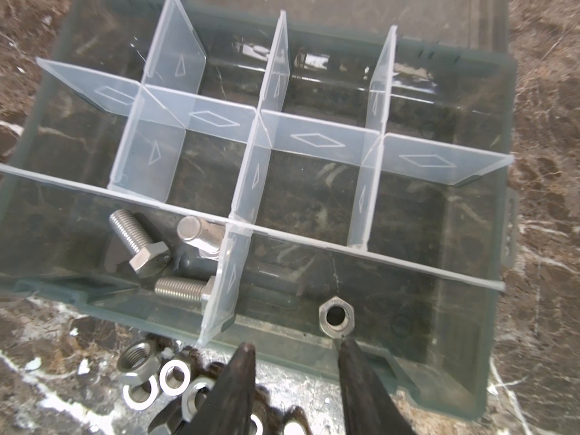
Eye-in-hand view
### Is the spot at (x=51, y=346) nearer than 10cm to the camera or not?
Nope.

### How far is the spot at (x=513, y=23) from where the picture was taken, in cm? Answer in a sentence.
The spot at (x=513, y=23) is at a depth of 20.1cm.

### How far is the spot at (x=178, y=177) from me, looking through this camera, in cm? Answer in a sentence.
The distance from the camera to the spot at (x=178, y=177) is 20.0cm.

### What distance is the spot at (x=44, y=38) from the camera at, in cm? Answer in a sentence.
Looking through the camera, the spot at (x=44, y=38) is about 23.0cm away.

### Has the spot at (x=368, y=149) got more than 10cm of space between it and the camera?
Yep.

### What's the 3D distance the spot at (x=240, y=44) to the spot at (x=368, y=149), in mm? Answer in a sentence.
The spot at (x=240, y=44) and the spot at (x=368, y=149) are 126mm apart.

